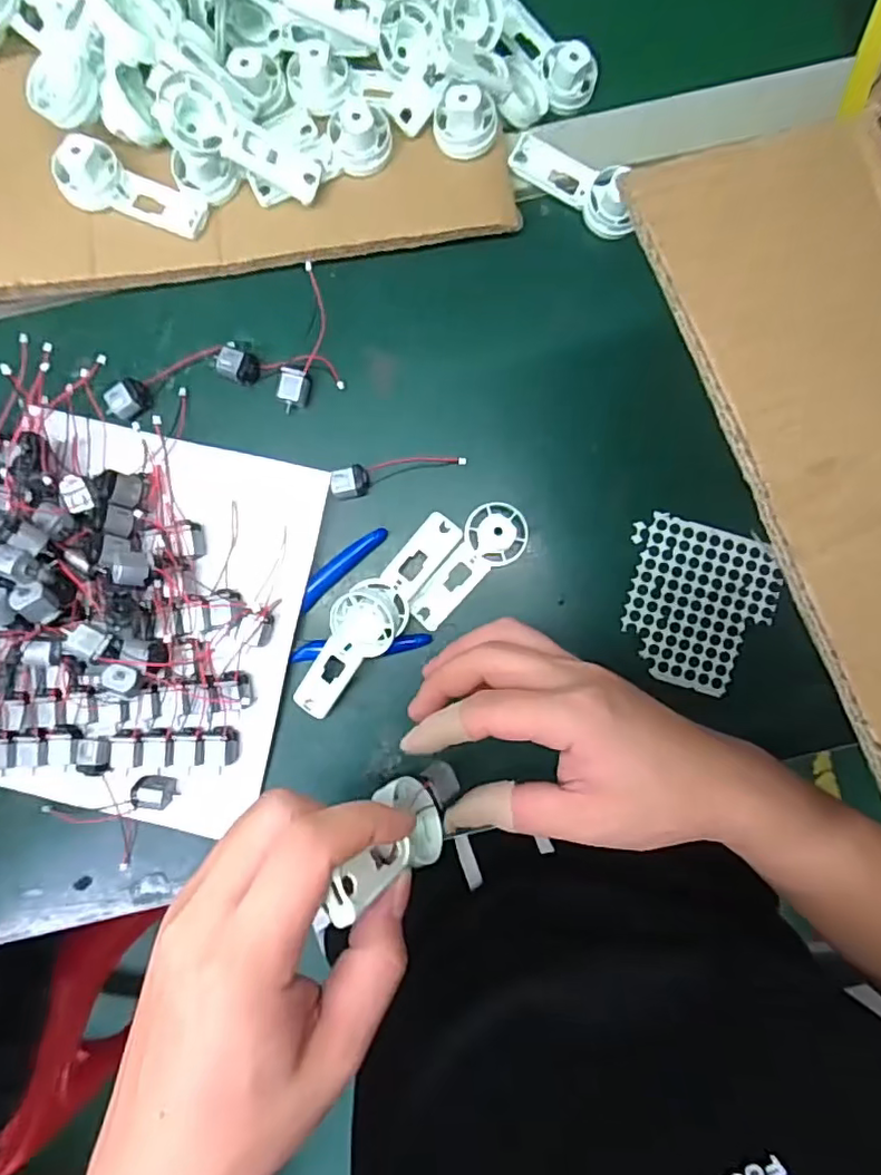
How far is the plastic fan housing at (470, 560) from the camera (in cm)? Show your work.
Opposite edges: (410, 614), (523, 515)
Real span ~ 9.6 cm
Span in pixels = sqrt((523 - 410)**2 + (614 - 515)**2) = 150 px
Focal length ~ 640 px
Depth = focal length * real span / span in pixels = 640 * 9.6 / 150 = 41.0 cm
